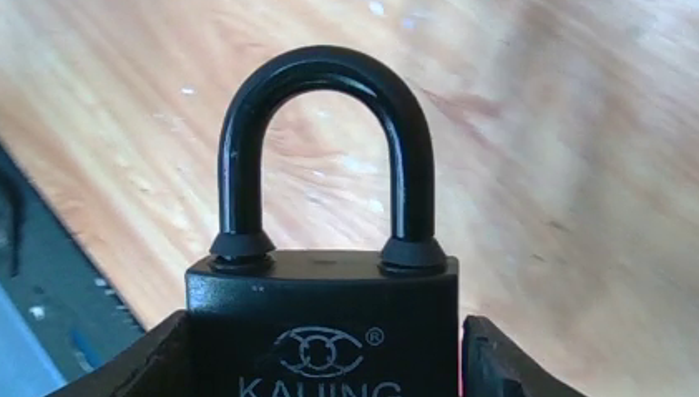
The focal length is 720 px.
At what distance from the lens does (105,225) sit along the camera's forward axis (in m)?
0.348

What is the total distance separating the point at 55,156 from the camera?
1.204 feet

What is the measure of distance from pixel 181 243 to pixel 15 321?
26.2 centimetres

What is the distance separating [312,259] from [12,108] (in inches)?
12.20

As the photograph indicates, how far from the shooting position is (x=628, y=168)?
0.149 m

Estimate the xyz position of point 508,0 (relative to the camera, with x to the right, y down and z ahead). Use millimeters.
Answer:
(35, -43, 159)

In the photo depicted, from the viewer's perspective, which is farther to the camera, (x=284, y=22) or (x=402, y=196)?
(x=284, y=22)

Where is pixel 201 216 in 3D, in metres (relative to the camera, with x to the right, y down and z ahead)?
(-0.057, 0.007, 0.280)

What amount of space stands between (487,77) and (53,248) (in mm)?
314

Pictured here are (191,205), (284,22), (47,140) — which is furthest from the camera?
(47,140)

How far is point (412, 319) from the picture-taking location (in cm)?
12.7

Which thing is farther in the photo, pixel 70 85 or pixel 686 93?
pixel 70 85

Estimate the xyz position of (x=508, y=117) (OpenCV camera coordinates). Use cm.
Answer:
(3.7, -1.9, 16.7)

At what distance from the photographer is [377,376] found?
12.6 centimetres

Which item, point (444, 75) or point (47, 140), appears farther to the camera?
point (47, 140)

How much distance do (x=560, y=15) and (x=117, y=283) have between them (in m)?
0.273

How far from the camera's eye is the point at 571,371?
17.3 cm

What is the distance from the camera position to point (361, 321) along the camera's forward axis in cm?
12.7

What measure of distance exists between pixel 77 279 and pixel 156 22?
186 mm

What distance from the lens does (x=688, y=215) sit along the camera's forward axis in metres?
0.142

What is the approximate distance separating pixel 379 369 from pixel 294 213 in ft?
0.376

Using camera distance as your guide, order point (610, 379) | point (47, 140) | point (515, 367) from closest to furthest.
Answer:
1. point (515, 367)
2. point (610, 379)
3. point (47, 140)

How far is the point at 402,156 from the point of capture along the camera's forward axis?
5.15 inches
